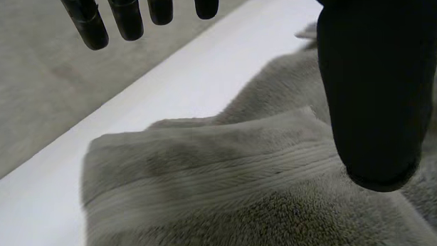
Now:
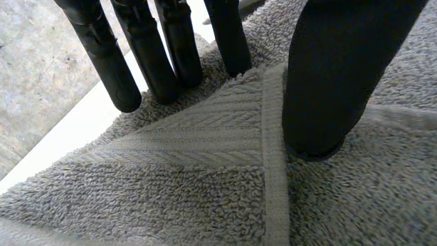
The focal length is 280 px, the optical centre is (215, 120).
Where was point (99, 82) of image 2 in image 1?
[158, 65]
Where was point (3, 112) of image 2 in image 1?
[79, 76]
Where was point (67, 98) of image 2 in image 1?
[130, 73]
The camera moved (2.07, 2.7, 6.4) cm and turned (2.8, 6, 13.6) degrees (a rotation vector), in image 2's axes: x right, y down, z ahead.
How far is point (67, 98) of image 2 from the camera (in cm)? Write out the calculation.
Match in image 1: (130, 73)
Lens distortion: small
Corrected for the turn = (130, 73) rotated by (-2.8, -6, -13.6) degrees = (90, 111)
Disparity in x = 90 − 67 = 23 px
Pixels from centre = 90 − 215 = -125 px
Depth = (focal length × move right − pixels from centre × move ahead) ÷ disparity = (280 × 2.07 − (-125) × 6.4) ÷ 23 = (579.6 − (-800)) ÷ 23 = 1379.6 ÷ 23 = 60.0 cm
